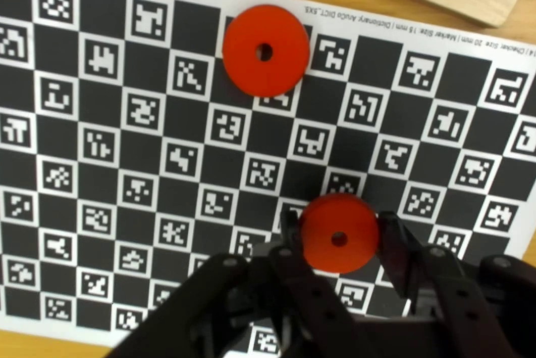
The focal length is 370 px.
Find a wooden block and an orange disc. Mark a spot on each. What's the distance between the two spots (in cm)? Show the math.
Wooden block: at (486, 14), depth ~ 15.2 cm
Orange disc: at (264, 36), depth ~ 15.1 cm
Offset in the image plane ~ 9.1 cm
Depth offset = 15.2 - 15.1 = 0.1 cm
Straight-line distance = sqrt(offset in the image plane**2 + depth offset**2) = sqrt(9.1**2 + 0.1**2) = 9.1 cm
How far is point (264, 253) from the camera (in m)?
0.14
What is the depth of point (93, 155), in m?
0.18
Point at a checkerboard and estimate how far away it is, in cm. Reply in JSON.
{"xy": [130, 171], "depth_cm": 18.4}
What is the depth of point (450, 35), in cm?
15.9
